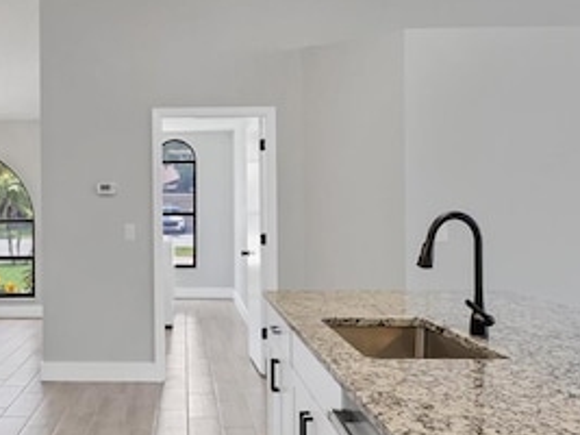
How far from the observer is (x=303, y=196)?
17.7 feet

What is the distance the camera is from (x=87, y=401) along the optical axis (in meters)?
4.58

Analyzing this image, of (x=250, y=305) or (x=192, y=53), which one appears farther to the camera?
(x=250, y=305)

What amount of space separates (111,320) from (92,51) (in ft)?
6.62

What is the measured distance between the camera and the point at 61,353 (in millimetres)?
5095

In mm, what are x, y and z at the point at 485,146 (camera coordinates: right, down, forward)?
(1223, -461, 4983)

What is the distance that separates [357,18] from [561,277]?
227 centimetres

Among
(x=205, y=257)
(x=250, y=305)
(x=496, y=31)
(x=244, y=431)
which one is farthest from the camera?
(x=205, y=257)

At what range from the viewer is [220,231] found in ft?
33.7

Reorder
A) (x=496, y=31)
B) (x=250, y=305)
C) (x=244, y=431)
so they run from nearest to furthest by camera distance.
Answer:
(x=244, y=431)
(x=496, y=31)
(x=250, y=305)

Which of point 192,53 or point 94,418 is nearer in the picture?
point 94,418

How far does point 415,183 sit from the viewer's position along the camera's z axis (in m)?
4.89

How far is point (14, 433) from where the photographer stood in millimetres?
3834

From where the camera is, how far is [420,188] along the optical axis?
16.1 ft

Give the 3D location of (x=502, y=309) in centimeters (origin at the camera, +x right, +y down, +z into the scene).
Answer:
(75, 34, 283)

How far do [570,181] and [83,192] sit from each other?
3291 millimetres

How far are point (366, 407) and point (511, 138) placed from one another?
151 inches

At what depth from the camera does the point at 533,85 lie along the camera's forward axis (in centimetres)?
500

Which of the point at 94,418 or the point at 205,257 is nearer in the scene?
the point at 94,418

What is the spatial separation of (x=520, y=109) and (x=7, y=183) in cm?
654

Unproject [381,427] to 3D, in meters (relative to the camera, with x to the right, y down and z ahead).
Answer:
(0.16, 0.38, 1.38)

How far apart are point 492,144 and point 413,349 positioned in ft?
8.75

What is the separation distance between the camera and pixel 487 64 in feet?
16.2
